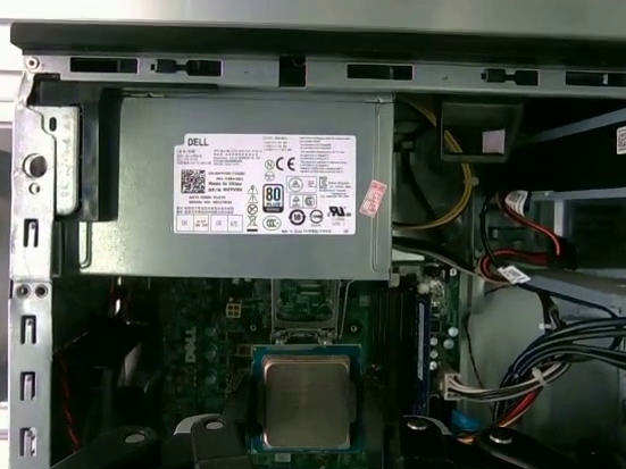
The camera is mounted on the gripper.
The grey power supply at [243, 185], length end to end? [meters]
0.114
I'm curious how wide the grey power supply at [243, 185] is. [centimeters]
7.9
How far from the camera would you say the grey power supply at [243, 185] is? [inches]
7.6
